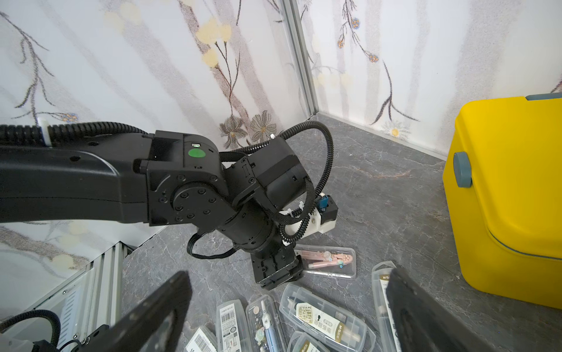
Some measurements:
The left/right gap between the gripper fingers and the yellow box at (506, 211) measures 214 mm right.
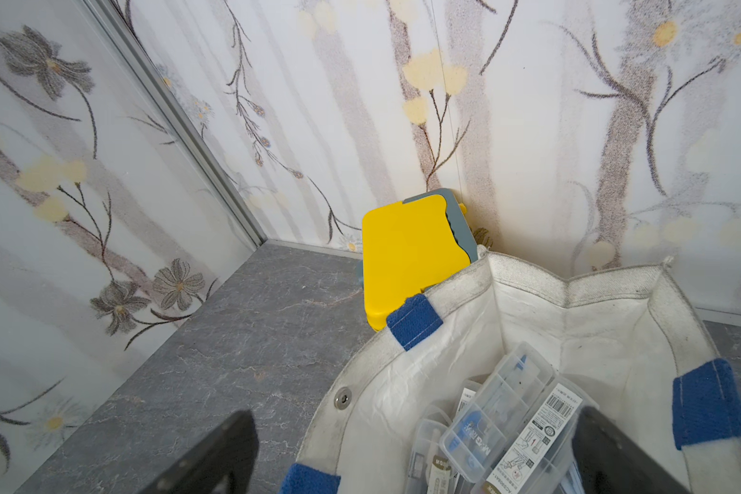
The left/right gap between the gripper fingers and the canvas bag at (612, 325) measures 159 mm right.
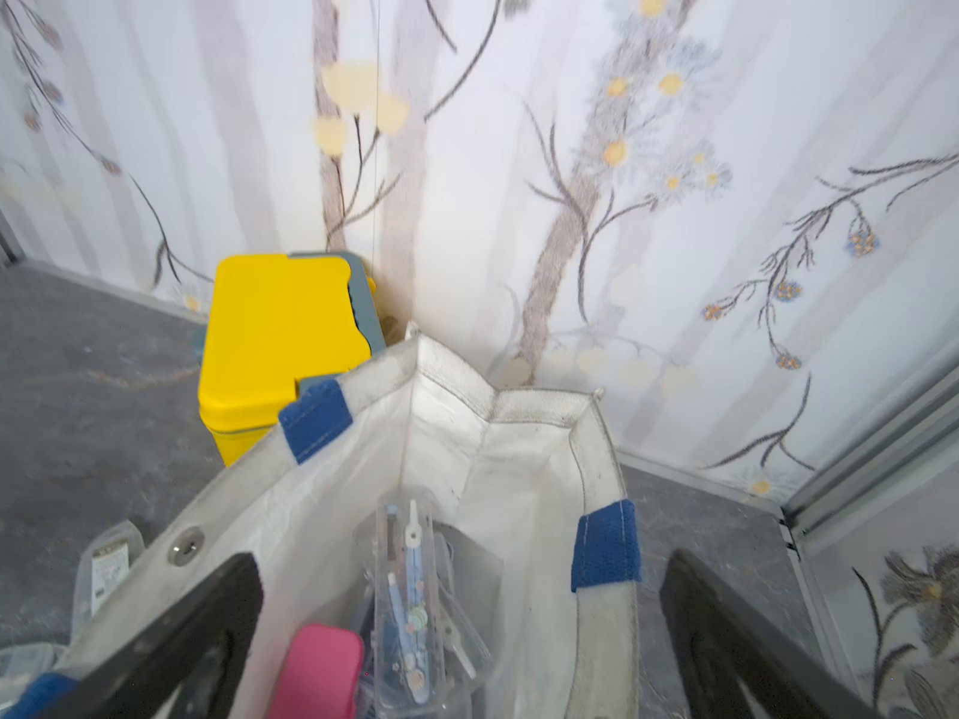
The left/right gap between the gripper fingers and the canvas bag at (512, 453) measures 38 mm right.
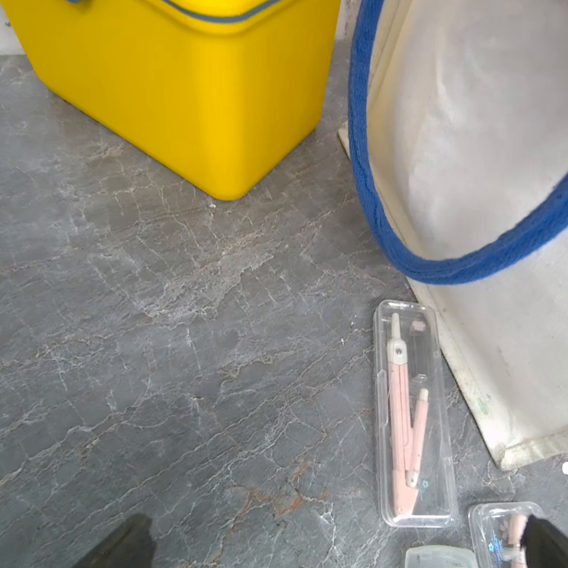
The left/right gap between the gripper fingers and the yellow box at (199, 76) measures 78 mm left.
